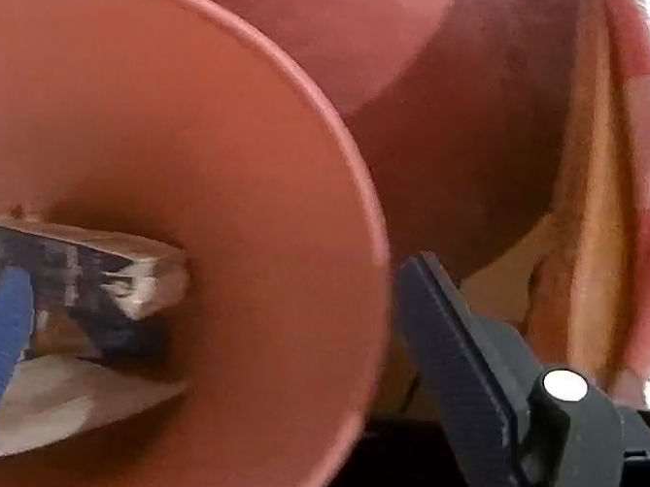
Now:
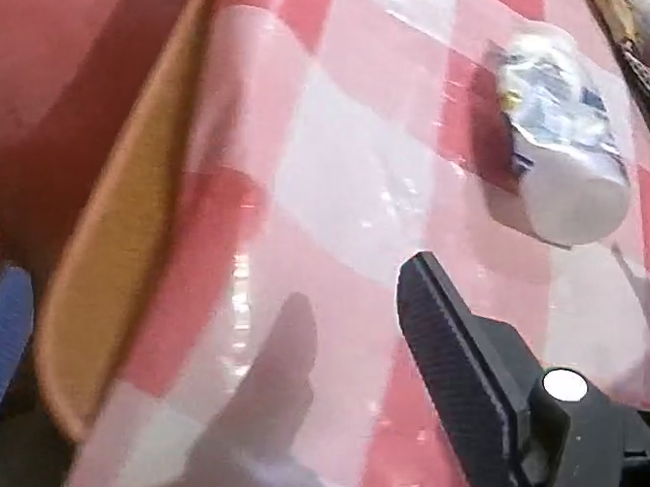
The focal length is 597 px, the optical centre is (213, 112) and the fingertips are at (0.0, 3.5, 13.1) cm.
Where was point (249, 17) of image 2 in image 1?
out of view
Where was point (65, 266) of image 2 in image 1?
[580, 274]
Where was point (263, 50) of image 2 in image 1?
out of view
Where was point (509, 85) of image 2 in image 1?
out of view
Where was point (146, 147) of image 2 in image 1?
[608, 182]
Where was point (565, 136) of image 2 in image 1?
out of view
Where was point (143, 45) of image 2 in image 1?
[462, 72]
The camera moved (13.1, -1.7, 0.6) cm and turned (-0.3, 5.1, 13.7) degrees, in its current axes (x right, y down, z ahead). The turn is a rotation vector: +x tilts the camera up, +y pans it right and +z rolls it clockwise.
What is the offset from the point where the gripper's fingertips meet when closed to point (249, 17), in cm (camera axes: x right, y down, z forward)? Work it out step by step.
In image 1: out of view, so can't triangulate
Depth: about 17.6 cm
Right of the camera = (x - centre x) * depth / focal length = (249 - 213) * 17.6 / 597 = 1.1 cm
Down from the camera = (y - centre y) * depth / focal length = (17 - 112) * 17.6 / 597 = -2.8 cm
From the fingertips = (right, down, depth) - fingertips = (1.1, -2.8, 17.6) - (0.0, 3.5, 13.1) = (1.1, -6.3, 4.5) cm
Is that point where the fingertips would close? no
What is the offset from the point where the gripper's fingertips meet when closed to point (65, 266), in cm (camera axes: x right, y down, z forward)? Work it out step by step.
In image 1: (580, 274)
Lens distortion: too large to triangulate
Depth: about 13.9 cm
Right of the camera: about -3.6 cm
Down from the camera: about 3.8 cm
From the fingertips = (right, down, depth) - fingertips = (-3.6, 3.8, 13.9) - (0.0, 3.5, 13.1) = (-3.6, 0.3, 0.8) cm
Is that point where the fingertips would close? maybe
